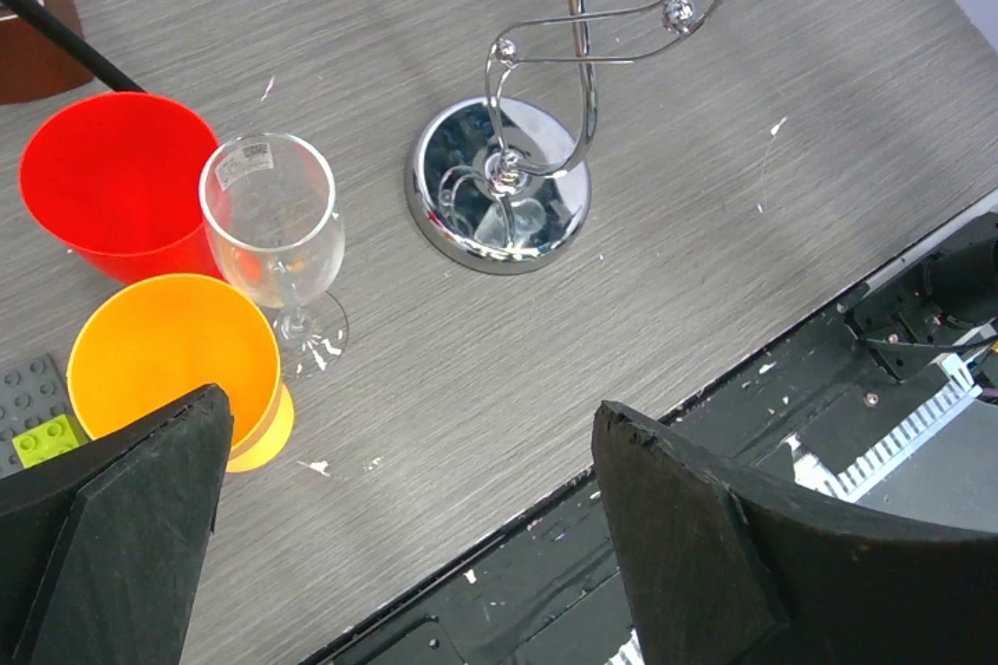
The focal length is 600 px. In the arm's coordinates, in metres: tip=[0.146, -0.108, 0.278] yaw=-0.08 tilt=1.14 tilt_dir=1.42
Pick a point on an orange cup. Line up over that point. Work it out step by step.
Orange cup: pixel (178, 335)
Going straight down, the gripper lands at: (359, 462)
Gap right in the image ≈ -0.095 m
Gap up in the image ≈ 0.053 m
Image right, in the arm's axes = (cos(yaw), sin(yaw)) = (cos(-0.08), sin(-0.08)) = (0.997, -0.080)
Image up, in the arm's axes = (-sin(yaw), cos(yaw)) = (0.080, 0.997)
Move = gap right × image right + gap up × image up = -0.095 × (0.997, -0.080) + 0.053 × (0.080, 0.997) = (-0.090, 0.060) m
New position = tip + move = (0.146, -0.108) + (-0.090, 0.060) = (0.056, -0.048) m
Length of the move = √((-0.090)² + 0.060²) = 0.108 m
Lined up already (within 0.02 m)? 0.108 ≥ 0.02, so no
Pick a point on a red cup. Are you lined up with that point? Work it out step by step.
Red cup: pixel (112, 158)
Going straight down, the gripper lands at: (359, 462)
Gap right in the image ≈ -0.134 m
Gap up in the image ≈ 0.142 m
Image right, in the arm's axes = (cos(yaw), sin(yaw)) = (cos(-0.08), sin(-0.08)) = (0.997, -0.080)
Image up, in the arm's axes = (-sin(yaw), cos(yaw)) = (0.080, 0.997)
Move = gap right × image right + gap up × image up = -0.134 × (0.997, -0.080) + 0.142 × (0.080, 0.997) = (-0.122, 0.152) m
New position = tip + move = (0.146, -0.108) + (-0.122, 0.152) = (0.024, 0.044) m
Length of the move = √((-0.122)² + 0.152²) = 0.195 m
Lined up (within 0.02 m)? 0.195 ≥ 0.02, so no
